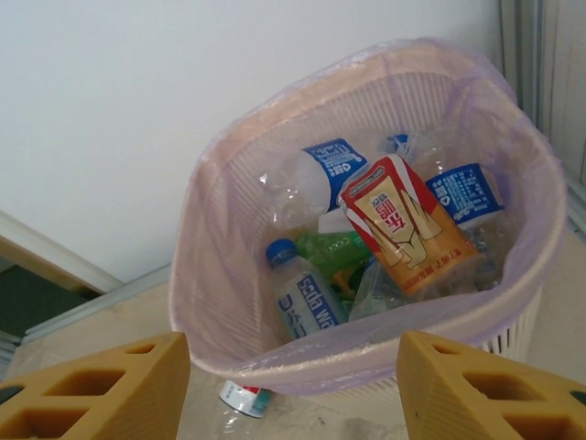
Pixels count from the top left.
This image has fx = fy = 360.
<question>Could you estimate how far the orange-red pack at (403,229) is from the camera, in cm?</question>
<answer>24.6cm, roughly.</answer>
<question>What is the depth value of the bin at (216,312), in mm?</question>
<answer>It's roughly 276mm from the lens.</answer>
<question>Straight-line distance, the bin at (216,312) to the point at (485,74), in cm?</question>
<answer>I get 24.8cm.</answer>
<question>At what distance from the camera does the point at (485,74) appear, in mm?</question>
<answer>Roughly 226mm.</answer>
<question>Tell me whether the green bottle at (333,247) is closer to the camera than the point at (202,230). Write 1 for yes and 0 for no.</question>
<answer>0</answer>
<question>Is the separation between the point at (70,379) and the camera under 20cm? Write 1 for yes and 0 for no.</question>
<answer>1</answer>
